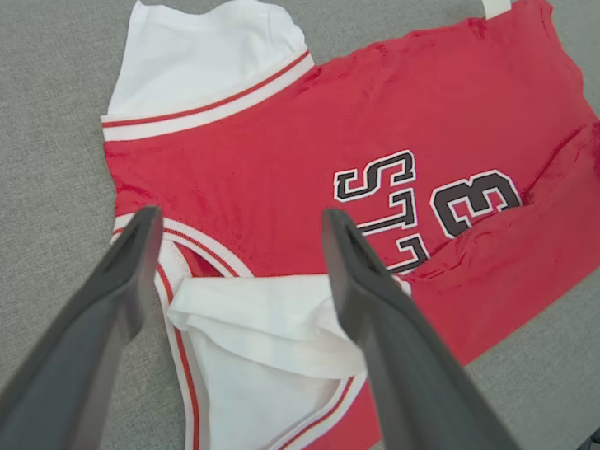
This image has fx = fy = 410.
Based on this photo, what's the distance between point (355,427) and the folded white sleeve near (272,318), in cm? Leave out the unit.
8.0
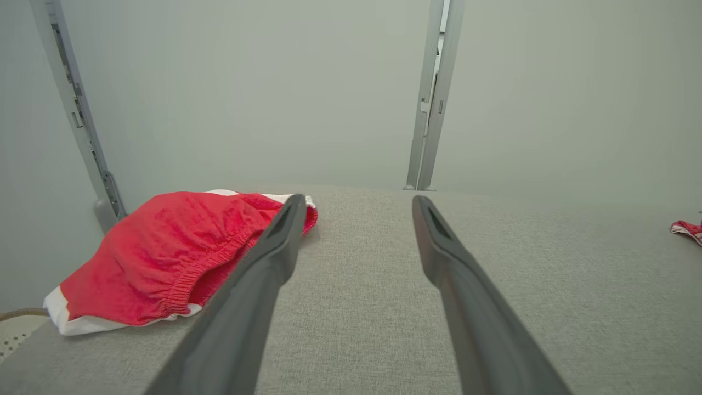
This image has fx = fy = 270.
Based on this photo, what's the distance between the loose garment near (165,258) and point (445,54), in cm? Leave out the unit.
74.1
